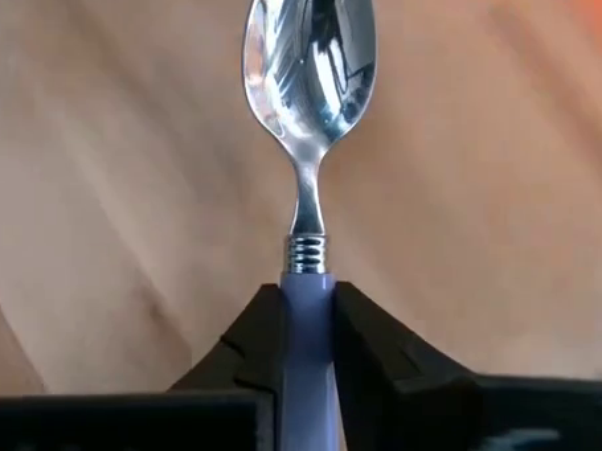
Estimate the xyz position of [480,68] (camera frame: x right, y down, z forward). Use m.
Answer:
(0.055, -0.048, 0.137)

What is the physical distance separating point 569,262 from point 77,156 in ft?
0.50

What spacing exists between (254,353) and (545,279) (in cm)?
10.5

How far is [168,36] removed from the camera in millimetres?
129

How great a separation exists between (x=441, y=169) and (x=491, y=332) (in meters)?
0.05

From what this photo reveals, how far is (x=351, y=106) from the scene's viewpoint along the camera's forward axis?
10.4 centimetres

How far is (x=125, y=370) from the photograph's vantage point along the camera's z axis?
122mm

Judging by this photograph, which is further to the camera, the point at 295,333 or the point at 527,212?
the point at 527,212

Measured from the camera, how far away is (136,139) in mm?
127

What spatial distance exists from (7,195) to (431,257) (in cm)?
13.0

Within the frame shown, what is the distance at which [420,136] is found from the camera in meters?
0.13

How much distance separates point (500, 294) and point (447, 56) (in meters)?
0.07

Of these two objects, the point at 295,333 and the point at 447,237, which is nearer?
the point at 295,333

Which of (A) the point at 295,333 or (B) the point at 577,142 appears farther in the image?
(B) the point at 577,142

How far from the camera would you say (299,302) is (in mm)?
95

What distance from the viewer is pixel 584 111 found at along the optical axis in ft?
0.46

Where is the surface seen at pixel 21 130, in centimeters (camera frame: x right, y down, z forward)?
(-8.5, -2.9, 12.4)

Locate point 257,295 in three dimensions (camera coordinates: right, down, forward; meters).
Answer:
(-0.010, 0.016, 0.096)

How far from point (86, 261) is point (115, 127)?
0.04 meters

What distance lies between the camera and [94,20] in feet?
0.42

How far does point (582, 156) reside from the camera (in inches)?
5.43
